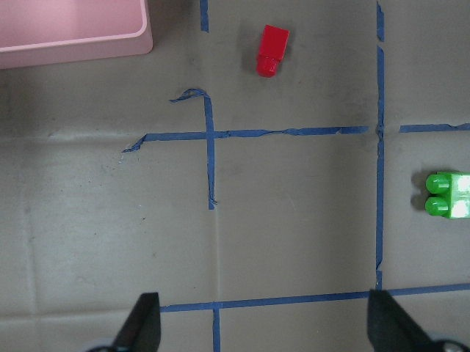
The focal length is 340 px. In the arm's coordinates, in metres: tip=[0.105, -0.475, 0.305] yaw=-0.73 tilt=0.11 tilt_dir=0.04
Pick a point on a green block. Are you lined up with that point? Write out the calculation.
Green block: at (448, 202)
Spot straight below the gripper: (228, 210)
Error right in the image ~ 0.299 m
Error up in the image ~ 0.007 m
Image right, in the arm's axes = (cos(yaw), sin(yaw)) = (cos(-0.73), sin(-0.73)) = (0.745, -0.667)
Image up, in the arm's axes = (-sin(yaw), cos(yaw)) = (0.667, 0.745)
Move = error right * image right + error up * image up = 0.299 * (0.745, -0.667) + 0.007 * (0.667, 0.745) = (0.227, -0.194) m
Target = tip + move = (0.105, -0.475) + (0.227, -0.194) = (0.332, -0.669) m
Length of the move = sqrt(0.227**2 + (-0.194)**2) = 0.299 m
Lined up (within 0.02 m)? 0.299 >= 0.02, so no
